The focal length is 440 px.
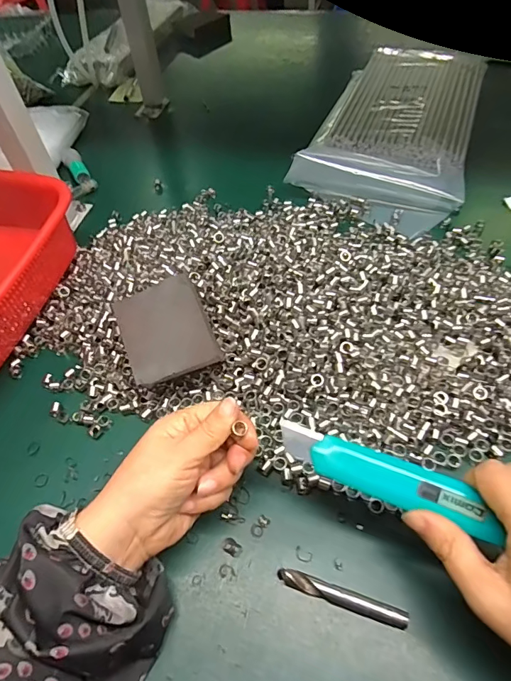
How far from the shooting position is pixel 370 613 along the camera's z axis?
0.858 feet

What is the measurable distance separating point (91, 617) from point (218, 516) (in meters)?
0.104

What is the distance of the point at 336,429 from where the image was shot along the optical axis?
0.339 metres

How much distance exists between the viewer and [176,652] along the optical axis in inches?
10.36

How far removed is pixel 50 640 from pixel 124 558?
0.050 meters

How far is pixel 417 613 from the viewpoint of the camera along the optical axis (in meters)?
0.267

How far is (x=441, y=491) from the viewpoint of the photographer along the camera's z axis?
242 millimetres

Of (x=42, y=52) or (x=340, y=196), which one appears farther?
(x=42, y=52)

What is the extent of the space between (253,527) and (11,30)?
4.301ft

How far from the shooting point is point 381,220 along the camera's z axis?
50.7cm

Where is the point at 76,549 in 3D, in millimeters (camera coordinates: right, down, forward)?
(-99, 115, 240)

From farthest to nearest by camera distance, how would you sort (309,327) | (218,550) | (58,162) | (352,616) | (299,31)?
(299,31), (58,162), (309,327), (218,550), (352,616)

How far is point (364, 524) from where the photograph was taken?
300 millimetres

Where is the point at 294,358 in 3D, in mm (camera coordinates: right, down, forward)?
(32, 15, 365)

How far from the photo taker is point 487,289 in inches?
15.54

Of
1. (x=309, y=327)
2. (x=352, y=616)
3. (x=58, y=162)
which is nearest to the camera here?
(x=352, y=616)

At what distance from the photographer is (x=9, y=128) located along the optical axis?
43.7cm

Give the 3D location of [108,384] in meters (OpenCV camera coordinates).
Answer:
(-0.128, 0.039, 0.380)

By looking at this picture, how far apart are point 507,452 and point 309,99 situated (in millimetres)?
694

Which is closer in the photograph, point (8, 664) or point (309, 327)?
point (8, 664)

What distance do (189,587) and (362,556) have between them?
0.379 ft

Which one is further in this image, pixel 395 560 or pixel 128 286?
pixel 128 286

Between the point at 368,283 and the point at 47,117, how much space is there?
0.543 meters
